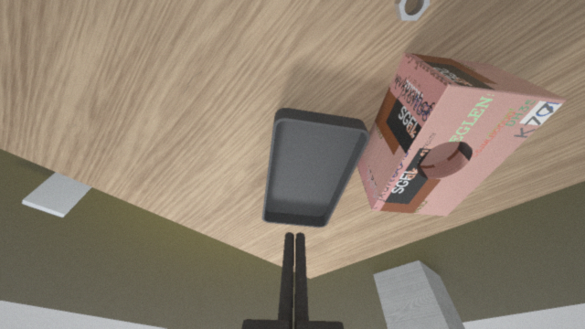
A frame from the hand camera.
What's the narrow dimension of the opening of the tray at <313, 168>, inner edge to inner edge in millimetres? 62 millimetres.
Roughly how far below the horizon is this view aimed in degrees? 48°.
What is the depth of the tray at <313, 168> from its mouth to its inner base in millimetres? 12 millimetres.
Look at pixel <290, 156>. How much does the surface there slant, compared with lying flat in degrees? 0°.
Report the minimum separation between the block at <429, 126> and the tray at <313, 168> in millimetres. 5 millimetres.
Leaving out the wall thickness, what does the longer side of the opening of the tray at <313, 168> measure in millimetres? 116 millimetres.
